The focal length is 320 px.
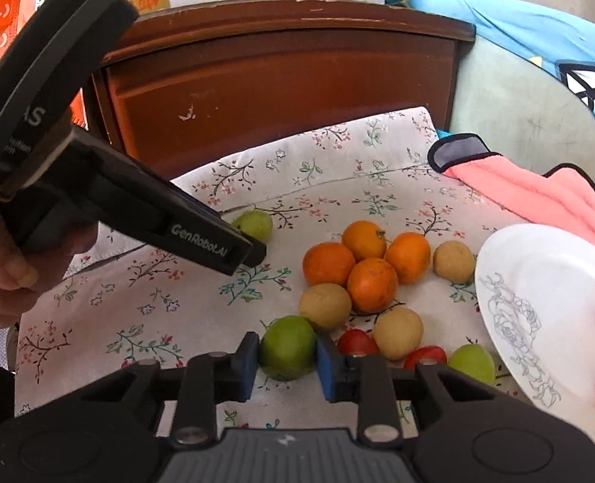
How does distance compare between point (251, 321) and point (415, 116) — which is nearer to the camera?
point (251, 321)

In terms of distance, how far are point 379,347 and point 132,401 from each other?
125 millimetres

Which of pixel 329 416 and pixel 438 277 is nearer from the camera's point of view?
pixel 329 416

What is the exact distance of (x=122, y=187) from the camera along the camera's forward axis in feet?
0.340

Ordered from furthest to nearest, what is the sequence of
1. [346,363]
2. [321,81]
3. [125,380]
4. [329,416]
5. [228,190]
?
1. [321,81]
2. [228,190]
3. [329,416]
4. [346,363]
5. [125,380]

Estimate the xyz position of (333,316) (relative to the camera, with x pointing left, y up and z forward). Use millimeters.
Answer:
(-19, -40, 168)

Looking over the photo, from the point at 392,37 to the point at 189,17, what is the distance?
0.752 ft

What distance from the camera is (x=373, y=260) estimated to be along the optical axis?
0.601ft

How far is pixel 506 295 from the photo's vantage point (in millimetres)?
178

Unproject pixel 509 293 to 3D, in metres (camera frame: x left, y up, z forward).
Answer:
(-0.143, -0.032, 0.181)

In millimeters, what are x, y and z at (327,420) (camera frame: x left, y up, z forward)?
(-15, -86, 138)

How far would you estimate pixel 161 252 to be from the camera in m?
0.240

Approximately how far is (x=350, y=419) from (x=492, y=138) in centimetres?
43.2

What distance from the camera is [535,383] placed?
0.125 meters

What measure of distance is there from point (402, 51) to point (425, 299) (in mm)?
303

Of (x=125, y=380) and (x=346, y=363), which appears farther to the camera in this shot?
(x=346, y=363)

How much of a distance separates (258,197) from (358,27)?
0.212 meters

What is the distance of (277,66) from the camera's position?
0.277 meters

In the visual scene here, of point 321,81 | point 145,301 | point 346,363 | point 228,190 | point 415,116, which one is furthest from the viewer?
point 415,116

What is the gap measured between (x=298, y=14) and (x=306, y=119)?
0.378 ft

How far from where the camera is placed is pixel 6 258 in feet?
0.313

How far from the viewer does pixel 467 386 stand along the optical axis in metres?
0.070

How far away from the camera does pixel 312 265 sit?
0.632 ft
